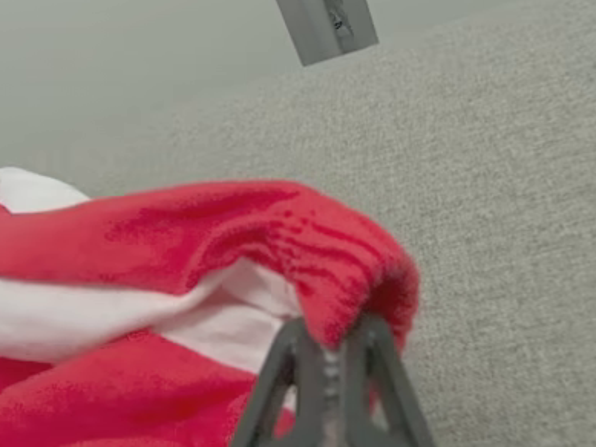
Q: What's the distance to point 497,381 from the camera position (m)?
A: Approx. 0.145 m
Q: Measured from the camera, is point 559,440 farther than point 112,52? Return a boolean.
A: False
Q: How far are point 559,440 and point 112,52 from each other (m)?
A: Approx. 0.573 m
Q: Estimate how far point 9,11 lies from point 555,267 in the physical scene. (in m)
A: Approx. 0.568 m
